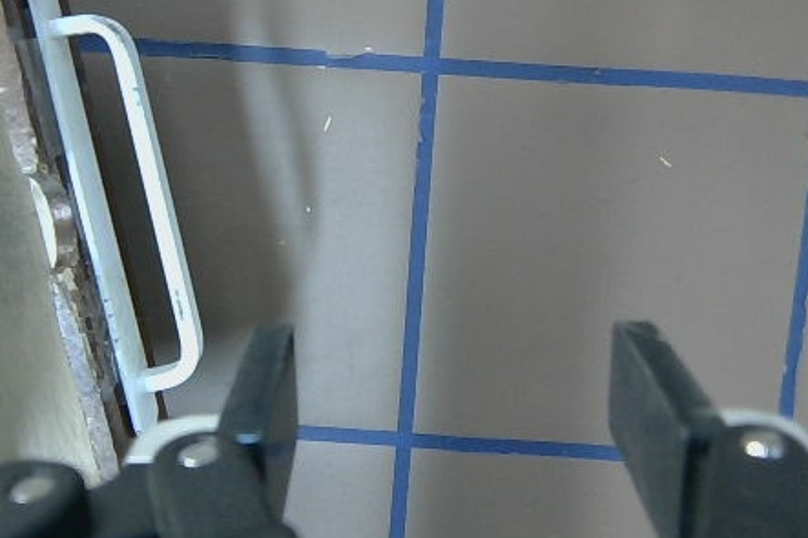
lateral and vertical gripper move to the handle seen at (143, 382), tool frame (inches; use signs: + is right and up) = (-5, -4)
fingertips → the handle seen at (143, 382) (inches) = 10
